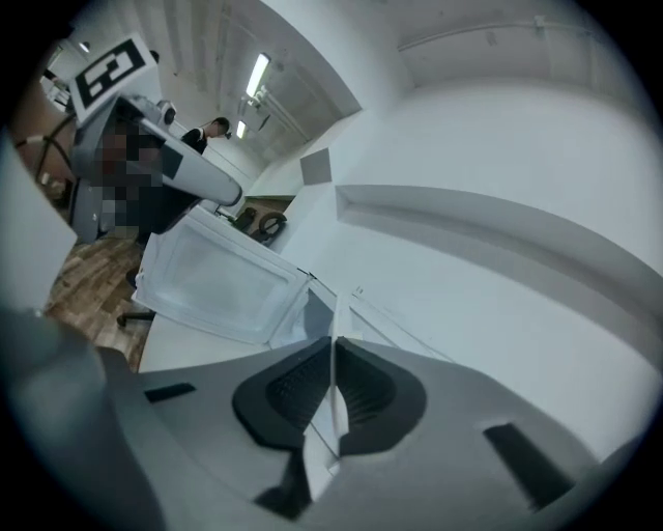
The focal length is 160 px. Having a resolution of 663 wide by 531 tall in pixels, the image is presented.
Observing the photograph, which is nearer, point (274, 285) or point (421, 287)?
point (274, 285)

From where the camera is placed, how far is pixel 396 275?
59.4 cm

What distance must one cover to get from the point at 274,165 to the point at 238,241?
4680mm

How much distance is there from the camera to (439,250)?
0.519 metres

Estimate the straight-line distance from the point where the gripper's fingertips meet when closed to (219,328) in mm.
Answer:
360

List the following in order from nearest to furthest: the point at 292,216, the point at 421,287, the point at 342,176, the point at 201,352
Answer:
the point at 201,352, the point at 421,287, the point at 342,176, the point at 292,216

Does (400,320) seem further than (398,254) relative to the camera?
No

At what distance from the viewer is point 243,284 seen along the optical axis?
1.068ft

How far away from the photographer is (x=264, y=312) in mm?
371

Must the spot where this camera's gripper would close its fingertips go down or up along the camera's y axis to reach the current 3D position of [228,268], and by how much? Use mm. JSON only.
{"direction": "up", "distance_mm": 39}

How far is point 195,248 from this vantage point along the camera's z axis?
9.87 inches

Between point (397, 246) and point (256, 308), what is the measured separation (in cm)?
57.9

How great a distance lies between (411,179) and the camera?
0.533 meters

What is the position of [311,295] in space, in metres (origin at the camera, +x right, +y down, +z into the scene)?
(-0.061, 0.092, 0.422)

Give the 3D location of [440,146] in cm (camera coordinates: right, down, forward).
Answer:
(46.6, -49.8, 50.8)

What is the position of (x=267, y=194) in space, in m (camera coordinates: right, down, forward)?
(-1.035, -1.062, 2.256)

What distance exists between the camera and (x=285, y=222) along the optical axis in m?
1.022

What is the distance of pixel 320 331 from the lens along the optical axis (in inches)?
21.40

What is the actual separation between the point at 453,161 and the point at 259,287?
77.2cm

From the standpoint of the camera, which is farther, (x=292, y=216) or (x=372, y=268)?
(x=292, y=216)

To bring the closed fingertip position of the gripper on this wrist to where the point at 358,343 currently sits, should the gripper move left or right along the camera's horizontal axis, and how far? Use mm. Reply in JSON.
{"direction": "right", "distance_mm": 24}

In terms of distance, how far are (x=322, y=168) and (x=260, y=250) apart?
82.2 cm

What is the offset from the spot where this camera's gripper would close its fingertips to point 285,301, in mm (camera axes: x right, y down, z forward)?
(-117, 50, 283)

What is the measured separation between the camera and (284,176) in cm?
214.1

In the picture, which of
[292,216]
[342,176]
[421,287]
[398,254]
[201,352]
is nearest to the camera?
[201,352]

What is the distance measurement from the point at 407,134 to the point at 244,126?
542.2 cm

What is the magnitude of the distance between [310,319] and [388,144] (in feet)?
3.242
